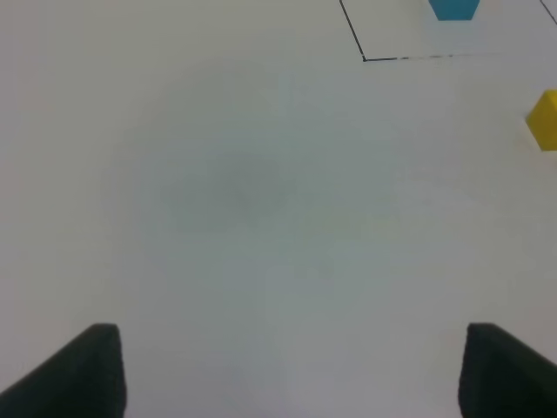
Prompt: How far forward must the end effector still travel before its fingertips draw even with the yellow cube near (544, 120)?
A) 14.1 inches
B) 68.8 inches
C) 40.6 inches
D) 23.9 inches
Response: A

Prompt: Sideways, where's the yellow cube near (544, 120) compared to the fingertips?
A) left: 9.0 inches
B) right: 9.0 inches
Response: B

